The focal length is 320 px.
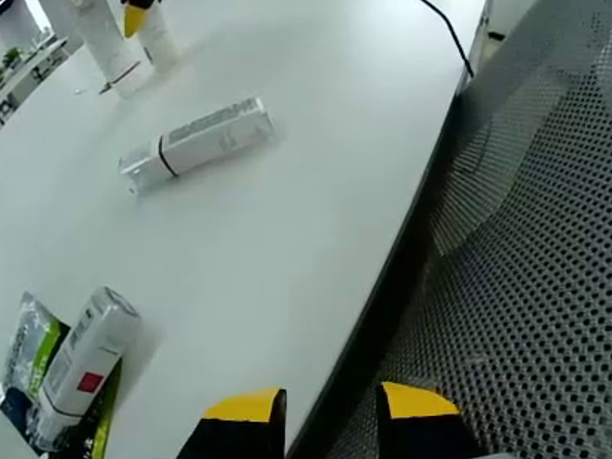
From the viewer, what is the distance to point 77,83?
47.2 centimetres

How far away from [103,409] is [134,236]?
0.122 meters

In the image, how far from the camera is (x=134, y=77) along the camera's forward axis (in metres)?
0.332

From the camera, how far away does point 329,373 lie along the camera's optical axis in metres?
0.137

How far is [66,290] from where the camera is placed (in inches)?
7.63

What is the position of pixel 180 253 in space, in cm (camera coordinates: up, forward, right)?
(-1.4, 19.0, -8.0)

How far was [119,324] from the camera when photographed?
149mm

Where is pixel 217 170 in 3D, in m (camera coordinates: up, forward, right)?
(0.044, 0.223, -0.065)

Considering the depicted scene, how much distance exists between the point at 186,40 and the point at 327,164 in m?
0.391

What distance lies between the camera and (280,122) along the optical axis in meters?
0.240

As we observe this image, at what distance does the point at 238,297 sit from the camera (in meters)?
0.167

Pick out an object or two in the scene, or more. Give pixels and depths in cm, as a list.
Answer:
- white bottle (198, 144): 21.3 cm
- standing tube (101, 20): 24.7 cm
- red label (91, 382): 13.4 cm

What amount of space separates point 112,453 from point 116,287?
0.112 m

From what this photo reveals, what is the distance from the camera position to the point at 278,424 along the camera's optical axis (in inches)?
3.79

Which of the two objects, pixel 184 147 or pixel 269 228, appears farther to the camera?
pixel 184 147

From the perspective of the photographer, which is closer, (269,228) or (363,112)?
(269,228)

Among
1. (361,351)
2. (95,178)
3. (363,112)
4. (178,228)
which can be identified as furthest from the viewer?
(95,178)

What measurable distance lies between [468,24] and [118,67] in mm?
455
